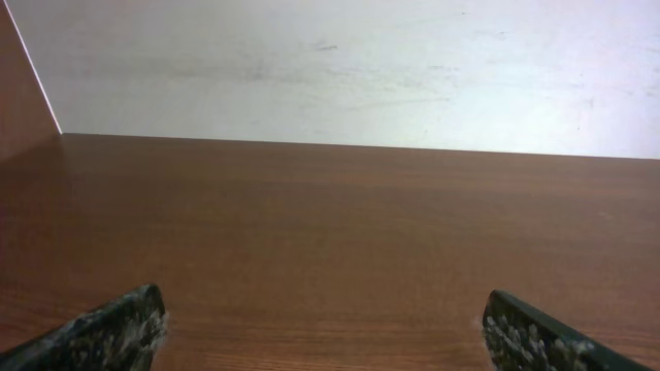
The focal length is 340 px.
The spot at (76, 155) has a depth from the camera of 57 cm.
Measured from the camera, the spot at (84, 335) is 6 cm away.
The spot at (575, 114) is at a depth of 57 cm.
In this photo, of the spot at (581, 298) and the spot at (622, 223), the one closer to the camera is the spot at (581, 298).
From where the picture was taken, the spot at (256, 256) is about 36 cm away.
